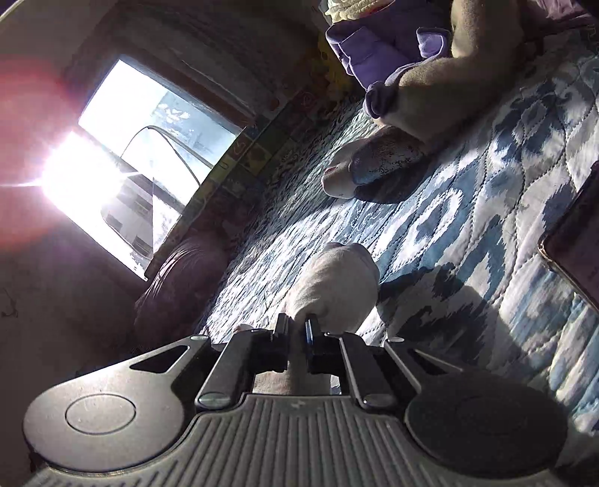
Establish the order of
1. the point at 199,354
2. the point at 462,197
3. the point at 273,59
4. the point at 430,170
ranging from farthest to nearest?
1. the point at 273,59
2. the point at 430,170
3. the point at 462,197
4. the point at 199,354

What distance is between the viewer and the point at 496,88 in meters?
0.214

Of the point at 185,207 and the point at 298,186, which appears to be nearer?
the point at 298,186

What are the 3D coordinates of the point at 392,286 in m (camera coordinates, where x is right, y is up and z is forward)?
(0.080, -0.027, 0.219)

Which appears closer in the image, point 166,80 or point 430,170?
point 430,170

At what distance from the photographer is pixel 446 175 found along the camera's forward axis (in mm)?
244

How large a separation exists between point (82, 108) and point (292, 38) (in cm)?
162.2

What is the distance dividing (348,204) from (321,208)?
0.110 meters

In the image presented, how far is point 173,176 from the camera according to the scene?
164.0 cm

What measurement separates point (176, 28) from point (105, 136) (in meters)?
0.932

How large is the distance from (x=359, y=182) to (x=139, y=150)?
1.779m

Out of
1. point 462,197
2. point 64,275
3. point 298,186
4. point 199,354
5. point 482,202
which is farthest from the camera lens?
point 64,275

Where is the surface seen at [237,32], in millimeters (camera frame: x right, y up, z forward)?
(-363, 1395, 1330)

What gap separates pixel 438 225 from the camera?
21.2 cm

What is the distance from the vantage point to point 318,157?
111.0 centimetres

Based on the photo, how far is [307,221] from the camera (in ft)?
1.929

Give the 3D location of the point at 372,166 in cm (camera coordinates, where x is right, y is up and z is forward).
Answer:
(9.8, 11.0, 33.5)

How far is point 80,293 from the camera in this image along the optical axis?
69.28 inches

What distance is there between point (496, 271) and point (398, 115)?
25.6 cm

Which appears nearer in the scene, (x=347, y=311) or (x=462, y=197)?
(x=347, y=311)

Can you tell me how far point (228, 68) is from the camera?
1.403 meters

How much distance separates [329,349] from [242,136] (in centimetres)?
168.6

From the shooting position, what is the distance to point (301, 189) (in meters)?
0.974
